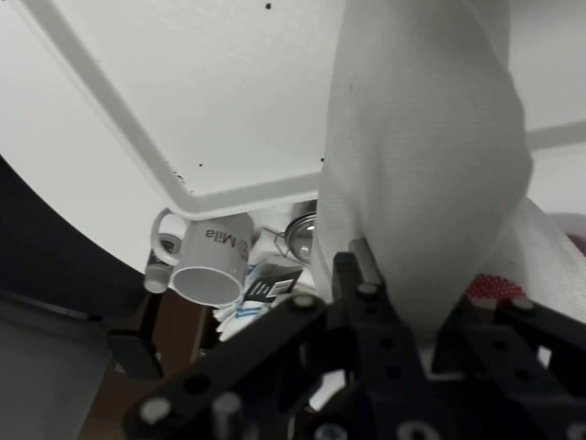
### Could you estimate how far point (208, 212) is from the camera?
(A) 130.2 cm
(B) 50.3 cm
(C) 31.2 cm
(D) 80.9 cm
B

### Point (165, 117) is how far from the camera?
(A) 44.5 cm
(B) 69.1 cm
A

### point (310, 27) vs point (380, 315), which is further away
(A) point (380, 315)
(B) point (310, 27)
B

### Give me the range from the camera to point (560, 421).
(A) 2.4 cm
(B) 4.2 cm
(C) 7.4 cm
(D) 13.2 cm
C

### What's the extra depth of point (207, 178) beyond point (324, 19)?
(A) 8.6 cm
(B) 40.1 cm
(C) 24.0 cm
(D) 14.4 cm
D

### How long would a straight line from point (207, 178) to point (324, 19) be?
(A) 13.8 cm
(B) 21.9 cm
B

